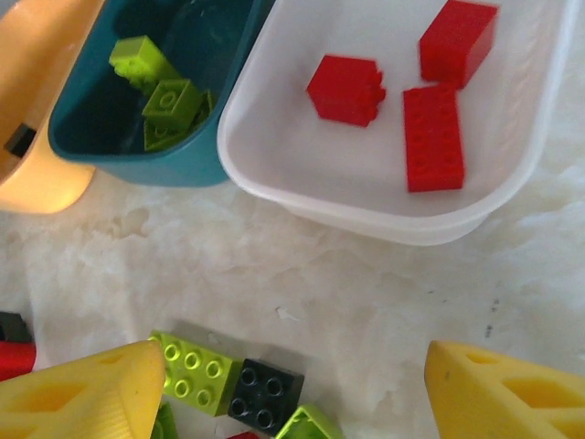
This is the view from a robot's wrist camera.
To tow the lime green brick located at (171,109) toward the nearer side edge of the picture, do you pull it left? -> Yes.
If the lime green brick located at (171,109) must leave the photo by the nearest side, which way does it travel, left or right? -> Left.
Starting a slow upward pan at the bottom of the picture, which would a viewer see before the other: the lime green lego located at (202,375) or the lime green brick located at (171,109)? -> The lime green lego.
